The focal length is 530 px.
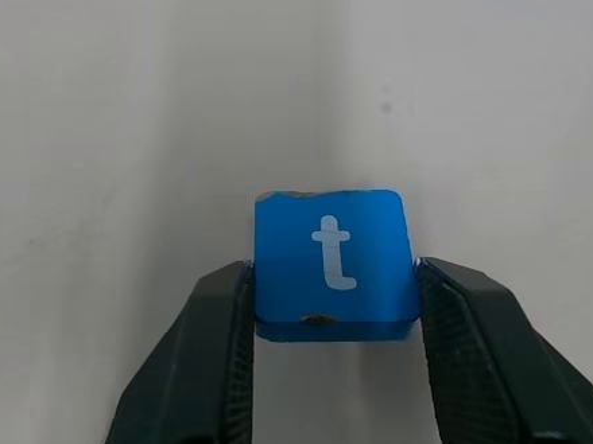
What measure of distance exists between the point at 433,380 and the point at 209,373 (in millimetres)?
41

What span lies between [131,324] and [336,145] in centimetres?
6.9

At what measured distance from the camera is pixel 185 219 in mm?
134

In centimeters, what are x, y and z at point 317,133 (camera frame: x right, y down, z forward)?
(0.6, -2.4, 14.4)

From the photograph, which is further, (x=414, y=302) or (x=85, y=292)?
(x=85, y=292)

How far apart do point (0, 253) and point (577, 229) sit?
14.1 centimetres

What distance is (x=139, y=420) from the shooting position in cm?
6.1

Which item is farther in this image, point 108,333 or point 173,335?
point 108,333

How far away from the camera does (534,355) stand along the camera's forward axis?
6.7cm

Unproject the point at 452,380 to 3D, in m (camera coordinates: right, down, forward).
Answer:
(0.023, 0.023, 0.078)

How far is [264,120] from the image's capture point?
0.15 m

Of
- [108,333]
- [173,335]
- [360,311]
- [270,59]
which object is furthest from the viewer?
[270,59]

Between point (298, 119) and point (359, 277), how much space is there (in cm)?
6.3

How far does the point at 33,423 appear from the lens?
11.4 cm

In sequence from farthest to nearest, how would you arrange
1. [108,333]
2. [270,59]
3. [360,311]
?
[270,59]
[108,333]
[360,311]

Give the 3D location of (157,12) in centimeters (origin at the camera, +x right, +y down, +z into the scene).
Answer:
(-4.2, -6.4, 16.1)

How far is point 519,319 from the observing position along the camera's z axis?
0.07 metres

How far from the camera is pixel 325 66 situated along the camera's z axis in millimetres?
153

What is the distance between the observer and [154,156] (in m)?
0.14

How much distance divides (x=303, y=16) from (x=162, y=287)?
0.09 metres

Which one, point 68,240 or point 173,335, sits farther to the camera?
point 68,240

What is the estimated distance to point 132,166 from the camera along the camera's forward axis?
0.14 meters

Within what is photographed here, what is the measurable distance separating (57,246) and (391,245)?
83 mm
